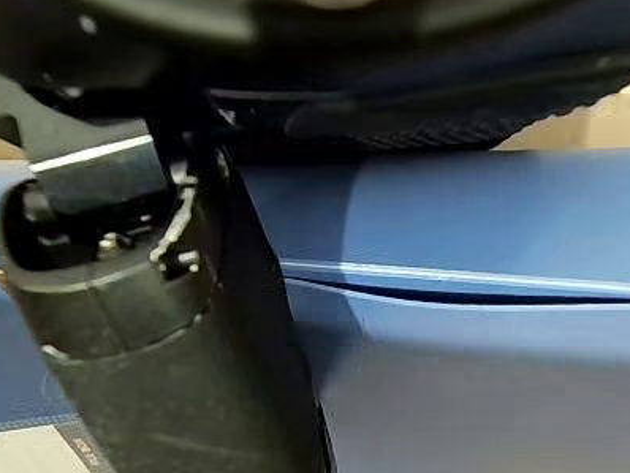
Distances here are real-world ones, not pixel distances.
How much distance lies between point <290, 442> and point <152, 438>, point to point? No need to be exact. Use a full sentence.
Taking depth into account, point <290, 442> and point <152, 438> are 0.02 m apart.
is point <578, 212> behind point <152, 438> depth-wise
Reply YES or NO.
YES
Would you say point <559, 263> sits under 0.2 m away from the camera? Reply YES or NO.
YES
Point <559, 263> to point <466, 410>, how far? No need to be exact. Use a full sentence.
The estimated distance from point <466, 410> to point <559, 263> is 0.04 m.
